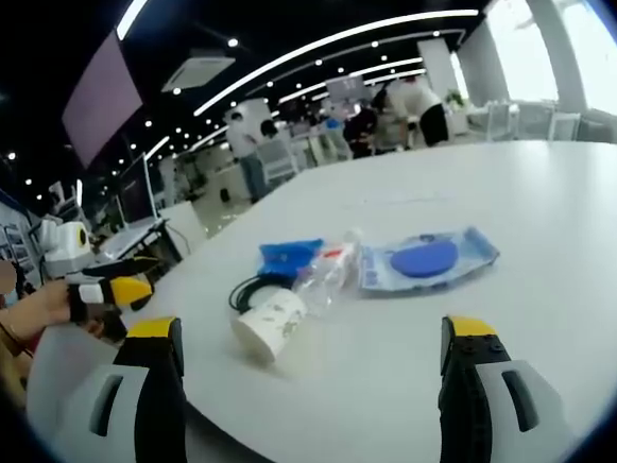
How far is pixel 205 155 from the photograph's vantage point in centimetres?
483.2

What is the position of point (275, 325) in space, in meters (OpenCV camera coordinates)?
(-0.037, 0.107, 0.240)

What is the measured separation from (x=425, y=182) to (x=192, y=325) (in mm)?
680

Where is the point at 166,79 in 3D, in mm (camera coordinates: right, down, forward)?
(-2076, -2188, 2218)

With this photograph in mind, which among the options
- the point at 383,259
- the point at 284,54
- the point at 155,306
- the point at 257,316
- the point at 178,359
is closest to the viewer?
the point at 178,359

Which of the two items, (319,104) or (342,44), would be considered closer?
(342,44)

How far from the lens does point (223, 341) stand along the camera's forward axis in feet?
0.981

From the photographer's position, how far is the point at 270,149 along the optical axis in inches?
107.77

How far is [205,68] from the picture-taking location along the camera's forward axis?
2.433m

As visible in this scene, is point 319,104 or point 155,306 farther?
point 319,104

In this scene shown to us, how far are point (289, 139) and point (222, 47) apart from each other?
1.867 metres

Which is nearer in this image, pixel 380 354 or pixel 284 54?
pixel 380 354

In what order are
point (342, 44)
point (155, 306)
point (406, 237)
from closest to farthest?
1. point (406, 237)
2. point (155, 306)
3. point (342, 44)

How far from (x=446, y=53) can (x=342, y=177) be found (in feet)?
18.347

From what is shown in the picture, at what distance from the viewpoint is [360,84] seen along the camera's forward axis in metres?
2.825

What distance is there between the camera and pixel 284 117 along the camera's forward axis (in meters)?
3.383

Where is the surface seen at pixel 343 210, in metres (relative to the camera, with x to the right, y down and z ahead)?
(0.093, -0.055, 0.592)

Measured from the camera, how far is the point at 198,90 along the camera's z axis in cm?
353.6

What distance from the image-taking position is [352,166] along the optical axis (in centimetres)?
104.1

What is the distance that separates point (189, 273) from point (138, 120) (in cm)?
484.4

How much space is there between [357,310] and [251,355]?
15.5 centimetres

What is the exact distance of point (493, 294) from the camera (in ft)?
0.676

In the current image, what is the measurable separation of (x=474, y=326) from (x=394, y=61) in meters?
6.575
